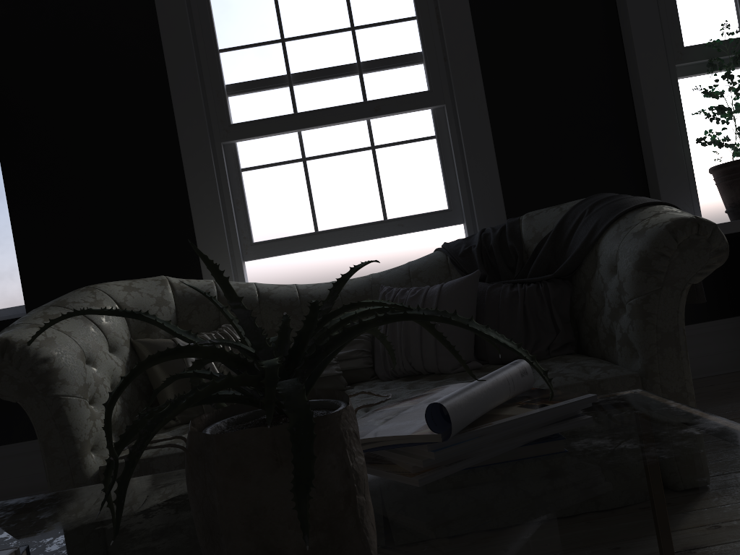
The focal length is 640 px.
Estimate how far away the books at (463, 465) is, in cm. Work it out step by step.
Opposite edges: (367, 470), (537, 438)
Real size ≈ 29.2 cm
Apparent size = √((537 - 367)² + (470 - 438)²) = 173 px
Distance from the camera = focal length · real size / apparent size = 640 · 29.2 / 173 = 108.0 cm
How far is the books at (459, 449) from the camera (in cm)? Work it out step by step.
Opposite edges: (366, 460), (576, 416)
Real size ≈ 36.6 cm
Apparent size = √((576 - 366)² + (460 - 416)²) = 215 px
Distance from the camera = focal length · real size / apparent size = 640 · 36.6 / 215 = 108.9 cm
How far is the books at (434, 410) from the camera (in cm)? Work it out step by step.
Opposite edges: (360, 438), (533, 383)
Real size ≈ 30.5 cm
Apparent size = √((533 - 360)² + (438 - 383)²) = 182 px
Distance from the camera = focal length · real size / apparent size = 640 · 30.5 / 182 = 107.3 cm
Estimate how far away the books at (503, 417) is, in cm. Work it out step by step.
Opposite edges: (428, 445), (597, 397)
Real size ≈ 29.7 cm
Apparent size = √((597 - 428)² + (445 - 397)²) = 176 px
Distance from the camera = focal length · real size / apparent size = 640 · 29.7 / 176 = 108.0 cm
